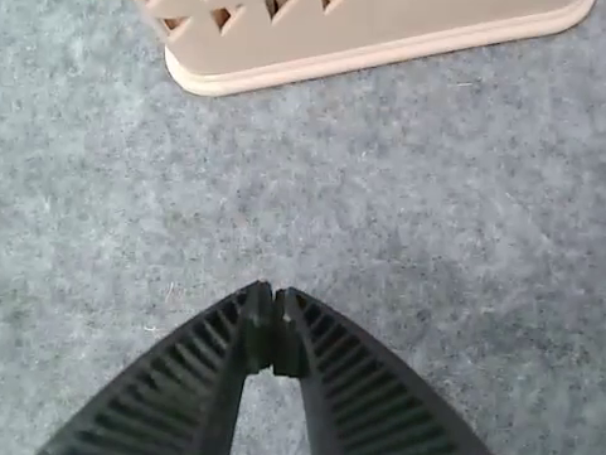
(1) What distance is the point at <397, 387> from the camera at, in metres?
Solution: Roughly 0.098 m from the viewpoint.
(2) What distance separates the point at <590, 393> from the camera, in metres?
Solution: It's 0.147 m away.
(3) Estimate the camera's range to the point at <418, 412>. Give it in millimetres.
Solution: About 92 mm.
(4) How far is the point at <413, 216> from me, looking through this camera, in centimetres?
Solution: Roughly 17.0 cm.
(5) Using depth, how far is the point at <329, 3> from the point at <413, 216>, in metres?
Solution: Roughly 0.066 m in a straight line.
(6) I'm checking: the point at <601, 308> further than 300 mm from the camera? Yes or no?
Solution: no
